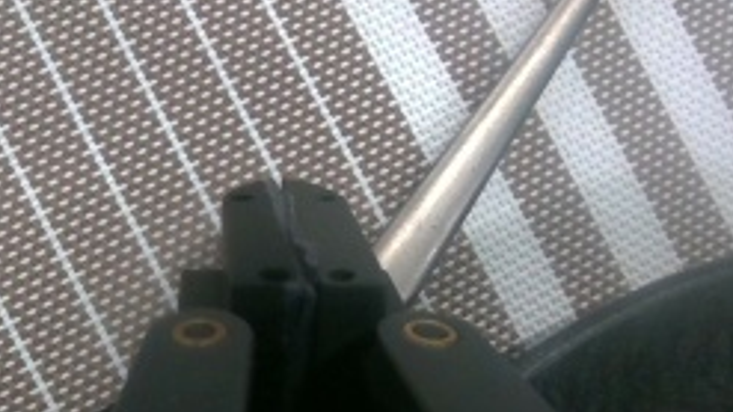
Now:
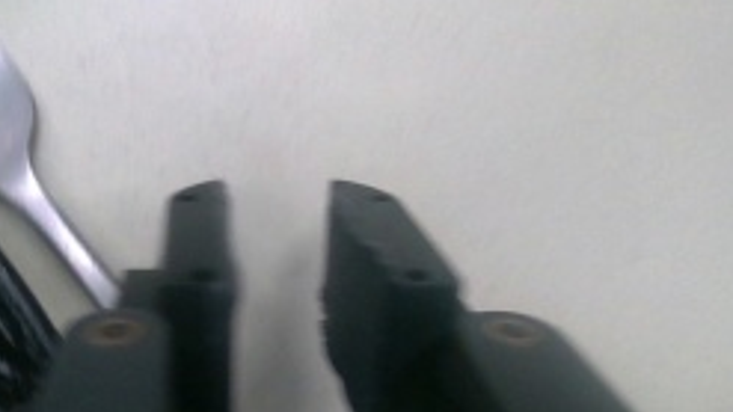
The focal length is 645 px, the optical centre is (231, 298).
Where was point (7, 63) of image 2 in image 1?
out of view
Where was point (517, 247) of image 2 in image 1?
out of view
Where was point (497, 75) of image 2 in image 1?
out of view
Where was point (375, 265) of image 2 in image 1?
on the gripper
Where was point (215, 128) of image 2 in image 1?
out of view
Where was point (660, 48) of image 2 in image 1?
out of view
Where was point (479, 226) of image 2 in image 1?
out of view
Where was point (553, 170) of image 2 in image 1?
out of view
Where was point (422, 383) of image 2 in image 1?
on the gripper
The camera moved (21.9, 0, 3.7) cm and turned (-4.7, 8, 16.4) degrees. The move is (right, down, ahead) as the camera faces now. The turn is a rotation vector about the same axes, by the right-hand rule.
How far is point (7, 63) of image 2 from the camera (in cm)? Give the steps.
In image 1: out of view, so can't triangulate
Depth: about 11.1 cm
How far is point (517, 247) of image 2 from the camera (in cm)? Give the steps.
In image 1: out of view, so can't triangulate
Depth: about 13.1 cm
